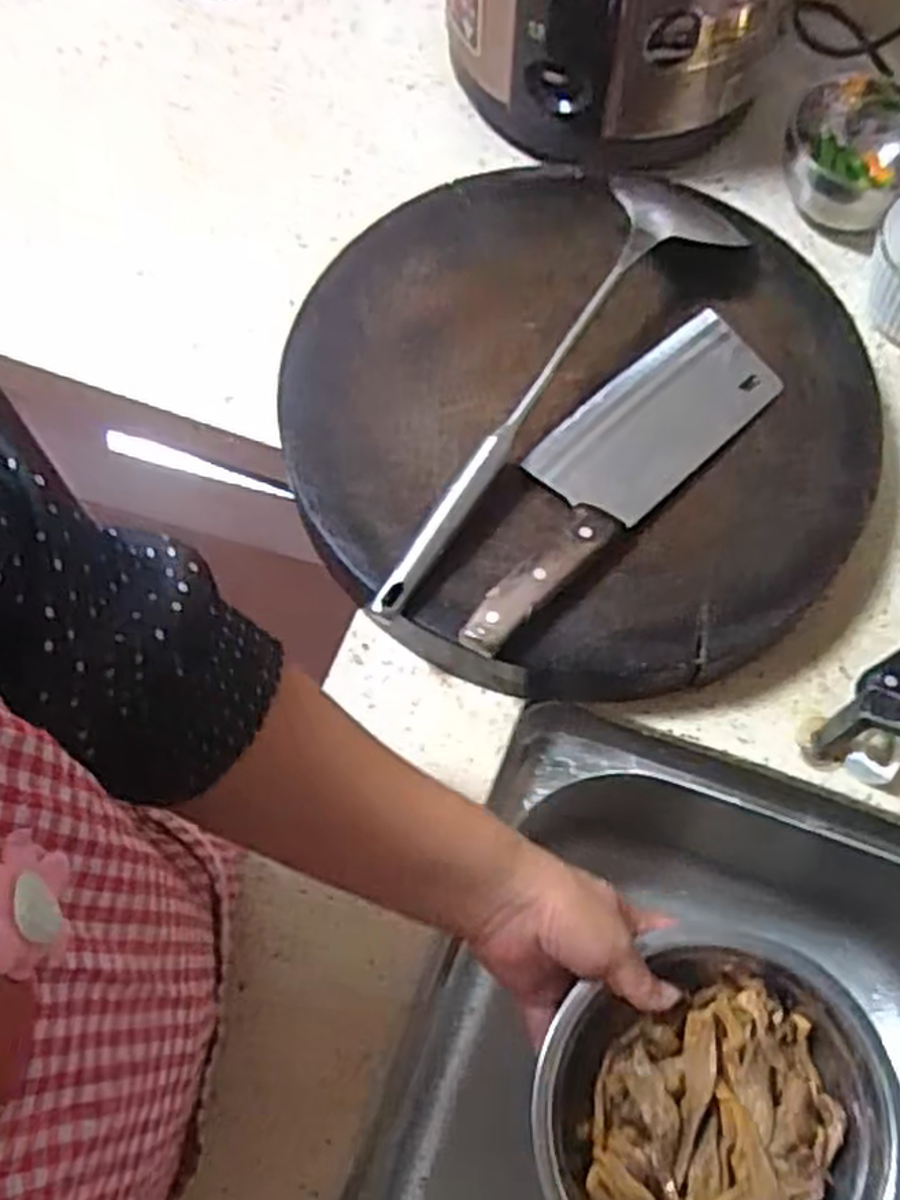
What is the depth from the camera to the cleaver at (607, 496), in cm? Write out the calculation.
Edges: (459, 638), (766, 363)
Physical size across the line of sight ≈ 25.3 cm
Apparent size = √((766 − 459)² + (638 − 363)²) = 412 px
Focal length ≈ 910 px
Depth = focal length × physical size ÷ apparent size = 910 × 25.3 ÷ 412 = 55.9 cm
